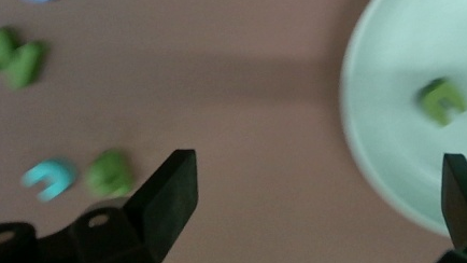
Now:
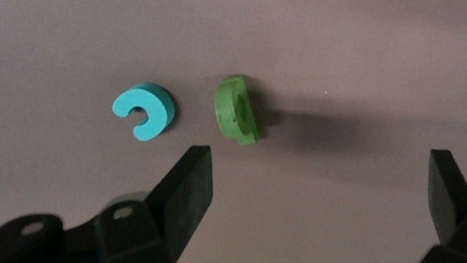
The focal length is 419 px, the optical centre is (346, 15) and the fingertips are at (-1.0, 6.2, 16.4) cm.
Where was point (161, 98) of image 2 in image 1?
[58, 169]
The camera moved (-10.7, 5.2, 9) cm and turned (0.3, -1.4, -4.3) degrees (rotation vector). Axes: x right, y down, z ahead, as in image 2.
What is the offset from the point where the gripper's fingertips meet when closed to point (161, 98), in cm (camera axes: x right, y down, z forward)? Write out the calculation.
In image 1: (58, 169)
Lens distortion: small
Corrected for the turn = (58, 169) rotated by (-0.3, 1.4, 4.3) degrees = (62, 148)
Disparity in x = 62 - 161 = -99 px
Pixels from centre = 62 - 346 = -284 px
Depth = (focal length * move right - pixels from centre * move ahead) / disparity = (419 * (-10.7) - (-284) * 9) / (-99) = (-4483.3 - (-2556)) / (-99) = -1927.3 / (-99) = 19.5 cm
Right of the camera = (x - centre x) * depth / focal length = (161 - 346) * 19.5 / 419 = -8.6 cm
Down from the camera = (y - centre y) * depth / focal length = (98 - 15) * 19.5 / 419 = 3.9 cm
From the fingertips = (right, down, depth) - fingertips = (-8.6, 3.9, 19.5) - (-1.0, 6.2, 16.4) = (-7.6, -2.3, 3.1) cm
Would closing now pinch that exact spot? no
